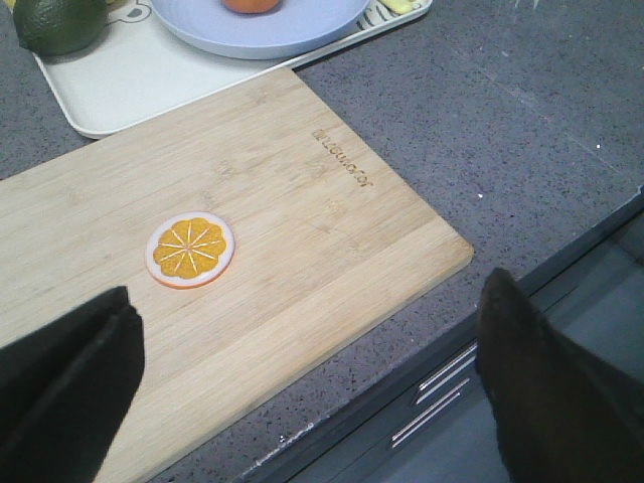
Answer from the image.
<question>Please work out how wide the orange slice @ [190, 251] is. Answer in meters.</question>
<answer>About 0.057 meters</answer>
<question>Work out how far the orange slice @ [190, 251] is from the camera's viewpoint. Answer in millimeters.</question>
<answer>About 325 millimeters</answer>
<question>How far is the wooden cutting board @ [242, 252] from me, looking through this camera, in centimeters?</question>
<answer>About 32.9 centimeters</answer>
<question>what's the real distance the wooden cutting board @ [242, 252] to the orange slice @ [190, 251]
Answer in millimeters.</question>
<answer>About 33 millimeters</answer>
